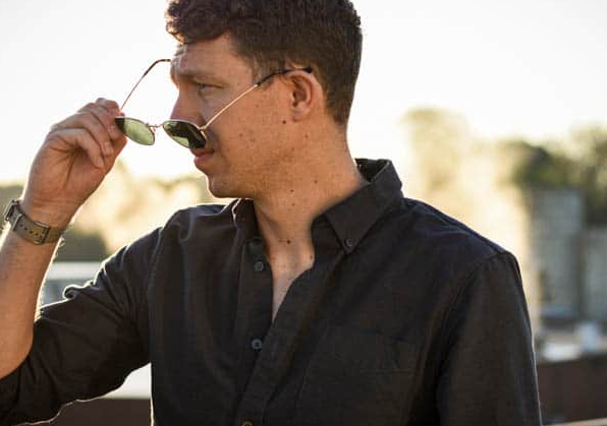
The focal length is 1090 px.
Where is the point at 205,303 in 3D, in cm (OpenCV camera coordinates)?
(-21, 19, 231)

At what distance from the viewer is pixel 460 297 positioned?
6.79ft

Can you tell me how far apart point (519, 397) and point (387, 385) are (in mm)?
246

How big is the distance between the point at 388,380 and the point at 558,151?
47141mm

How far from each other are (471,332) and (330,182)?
1.68ft

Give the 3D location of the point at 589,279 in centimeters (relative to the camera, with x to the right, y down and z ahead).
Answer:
(547, 127, 2078)

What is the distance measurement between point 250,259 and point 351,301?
27 centimetres

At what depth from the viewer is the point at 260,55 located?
2256 millimetres

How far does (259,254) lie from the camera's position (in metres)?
2.32

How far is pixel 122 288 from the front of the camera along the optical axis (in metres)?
2.44

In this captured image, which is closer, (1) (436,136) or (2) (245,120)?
(2) (245,120)

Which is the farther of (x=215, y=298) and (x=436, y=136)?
(x=436, y=136)

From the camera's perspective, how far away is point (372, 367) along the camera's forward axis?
2066 mm

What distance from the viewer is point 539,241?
19.6 m

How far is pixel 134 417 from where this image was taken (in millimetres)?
7437

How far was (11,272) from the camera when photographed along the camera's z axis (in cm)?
228

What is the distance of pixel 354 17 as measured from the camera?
2.36 m

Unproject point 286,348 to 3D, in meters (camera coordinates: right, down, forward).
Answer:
(-0.03, 0.27, 2.13)

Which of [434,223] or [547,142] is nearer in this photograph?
[434,223]

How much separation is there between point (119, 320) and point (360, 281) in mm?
583

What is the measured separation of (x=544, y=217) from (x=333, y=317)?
1814 centimetres
